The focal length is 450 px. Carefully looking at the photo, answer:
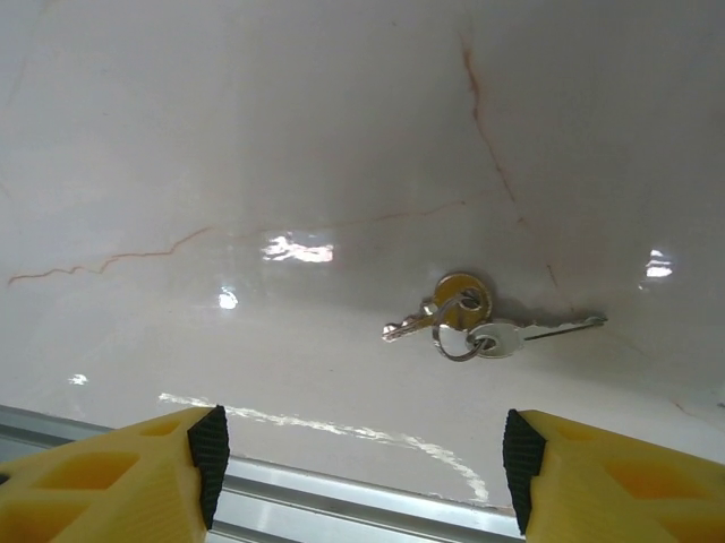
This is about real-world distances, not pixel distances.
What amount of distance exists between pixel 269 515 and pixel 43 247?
12.4cm

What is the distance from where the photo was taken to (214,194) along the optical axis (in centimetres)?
11.6

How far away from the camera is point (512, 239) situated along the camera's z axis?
97mm

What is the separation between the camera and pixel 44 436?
199 millimetres

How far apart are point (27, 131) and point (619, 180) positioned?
0.15 meters

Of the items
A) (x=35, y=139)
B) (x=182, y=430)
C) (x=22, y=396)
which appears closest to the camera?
(x=182, y=430)

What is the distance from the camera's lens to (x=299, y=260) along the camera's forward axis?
11.6 centimetres

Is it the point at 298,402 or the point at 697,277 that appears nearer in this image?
the point at 697,277

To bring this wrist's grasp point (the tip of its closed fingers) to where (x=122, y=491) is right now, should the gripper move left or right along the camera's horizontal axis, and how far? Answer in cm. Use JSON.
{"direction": "left", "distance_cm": 3.4}

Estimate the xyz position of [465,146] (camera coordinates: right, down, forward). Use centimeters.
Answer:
(2.2, -2.6, 9.2)

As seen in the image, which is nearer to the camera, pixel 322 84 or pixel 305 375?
pixel 322 84

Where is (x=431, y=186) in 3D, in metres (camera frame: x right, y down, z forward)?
(0.016, -0.018, 0.097)

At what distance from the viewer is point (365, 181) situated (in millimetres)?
102

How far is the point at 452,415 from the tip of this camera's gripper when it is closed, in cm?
3.7

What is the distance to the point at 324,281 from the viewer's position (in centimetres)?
11.6

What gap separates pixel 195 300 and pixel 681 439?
5.23 inches

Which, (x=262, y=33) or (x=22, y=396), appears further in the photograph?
(x=22, y=396)

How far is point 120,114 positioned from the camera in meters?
0.12

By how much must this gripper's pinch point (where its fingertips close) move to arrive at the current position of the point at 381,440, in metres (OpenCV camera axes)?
(0.005, 0.018, 0.041)

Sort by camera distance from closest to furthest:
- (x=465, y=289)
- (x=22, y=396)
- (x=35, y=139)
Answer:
(x=465, y=289) < (x=35, y=139) < (x=22, y=396)

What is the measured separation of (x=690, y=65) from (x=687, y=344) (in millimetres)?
56

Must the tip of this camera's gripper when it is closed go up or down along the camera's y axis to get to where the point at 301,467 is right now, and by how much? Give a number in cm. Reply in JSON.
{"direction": "down", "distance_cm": 3.4}

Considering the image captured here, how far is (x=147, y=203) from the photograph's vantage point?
0.408ft

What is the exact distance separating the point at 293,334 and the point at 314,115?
2.39 inches

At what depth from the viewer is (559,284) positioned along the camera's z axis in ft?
0.32

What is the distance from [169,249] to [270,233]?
0.04 metres

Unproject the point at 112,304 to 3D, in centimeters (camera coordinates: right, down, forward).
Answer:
(-8.2, 1.2, 14.7)
